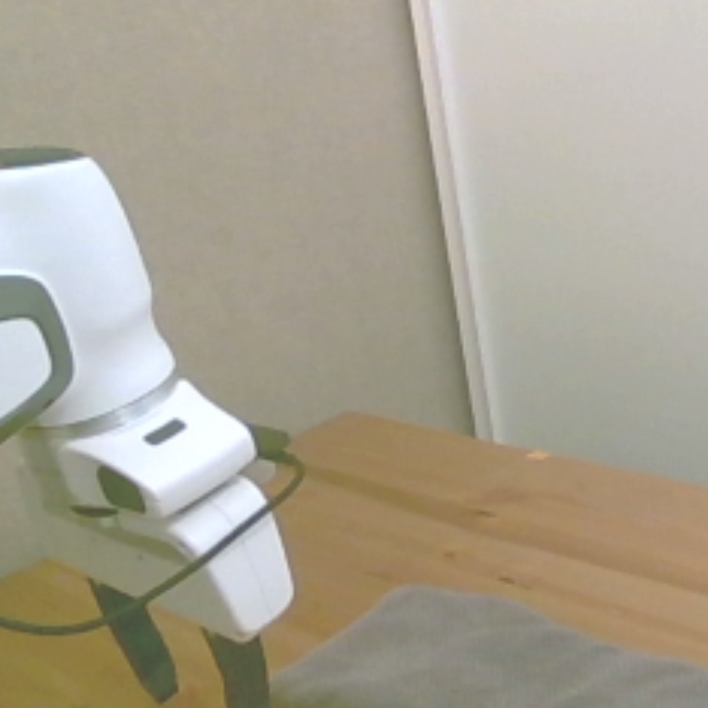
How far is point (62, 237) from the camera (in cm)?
57.3
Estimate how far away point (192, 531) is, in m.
0.585
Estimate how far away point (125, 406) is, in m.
0.606
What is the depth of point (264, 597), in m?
0.609
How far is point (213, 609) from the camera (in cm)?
61.4
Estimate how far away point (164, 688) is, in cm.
73.3
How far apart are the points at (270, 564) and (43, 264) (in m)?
0.187
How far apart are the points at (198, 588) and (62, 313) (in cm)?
16.0
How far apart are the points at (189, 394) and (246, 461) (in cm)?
5.5
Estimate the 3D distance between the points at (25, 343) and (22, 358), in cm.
0.7
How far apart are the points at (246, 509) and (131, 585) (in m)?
0.112
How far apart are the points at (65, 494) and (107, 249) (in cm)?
13.1
